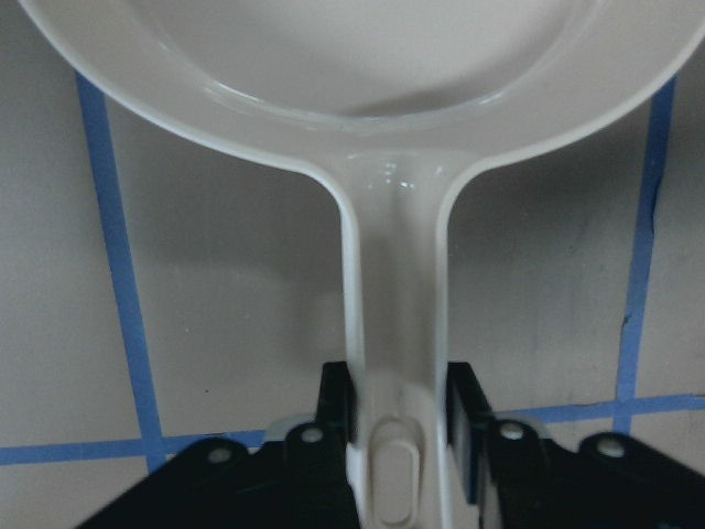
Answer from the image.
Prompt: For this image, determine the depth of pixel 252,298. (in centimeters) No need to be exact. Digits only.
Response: 23

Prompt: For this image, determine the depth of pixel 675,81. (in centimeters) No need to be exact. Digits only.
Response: 22

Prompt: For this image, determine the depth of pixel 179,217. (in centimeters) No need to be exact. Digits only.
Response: 22

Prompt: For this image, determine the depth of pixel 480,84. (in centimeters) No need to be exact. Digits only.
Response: 20

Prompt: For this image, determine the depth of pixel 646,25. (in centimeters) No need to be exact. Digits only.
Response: 16

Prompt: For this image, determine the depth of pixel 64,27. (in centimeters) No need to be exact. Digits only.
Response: 14

